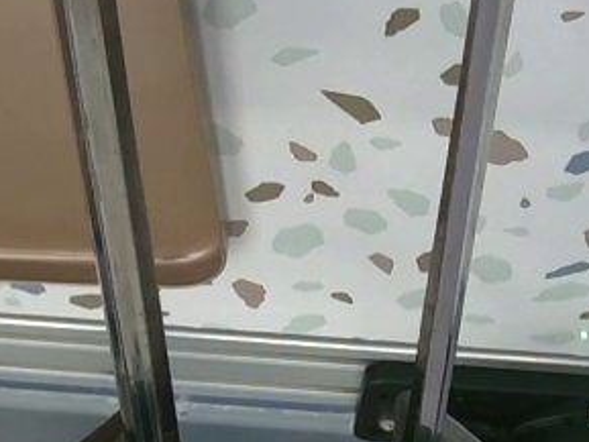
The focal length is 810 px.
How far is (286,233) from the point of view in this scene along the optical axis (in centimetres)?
27.6

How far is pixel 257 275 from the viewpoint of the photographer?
11.80 inches

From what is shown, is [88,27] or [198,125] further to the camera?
[198,125]

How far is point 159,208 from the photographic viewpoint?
26.8 cm

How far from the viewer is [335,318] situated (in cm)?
32.0

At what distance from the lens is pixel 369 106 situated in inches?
8.93

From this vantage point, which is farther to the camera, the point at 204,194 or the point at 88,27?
the point at 204,194

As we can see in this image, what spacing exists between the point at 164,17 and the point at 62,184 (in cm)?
8.1

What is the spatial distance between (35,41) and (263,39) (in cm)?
6.0

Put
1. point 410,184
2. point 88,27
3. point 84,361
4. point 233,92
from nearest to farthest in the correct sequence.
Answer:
point 88,27
point 233,92
point 410,184
point 84,361

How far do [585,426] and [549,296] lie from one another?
7.9 cm

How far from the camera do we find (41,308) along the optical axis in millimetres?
330

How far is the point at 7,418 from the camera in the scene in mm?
419

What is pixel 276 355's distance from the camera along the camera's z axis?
0.347 m

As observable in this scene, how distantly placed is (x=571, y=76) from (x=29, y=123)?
5.98 inches

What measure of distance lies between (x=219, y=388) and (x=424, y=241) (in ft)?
0.483

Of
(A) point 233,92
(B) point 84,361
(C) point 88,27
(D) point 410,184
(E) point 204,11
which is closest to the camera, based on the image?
(C) point 88,27

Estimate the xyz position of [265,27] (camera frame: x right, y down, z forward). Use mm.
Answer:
(-7, -48, 207)

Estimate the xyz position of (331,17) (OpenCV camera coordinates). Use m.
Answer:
(0.009, -0.049, 0.203)

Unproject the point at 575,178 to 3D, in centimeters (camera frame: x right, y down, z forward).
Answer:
(8.5, -1.3, 24.4)

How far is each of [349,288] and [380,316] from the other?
2.3 cm

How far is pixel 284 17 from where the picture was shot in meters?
0.204

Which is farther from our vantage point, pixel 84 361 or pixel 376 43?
pixel 84 361
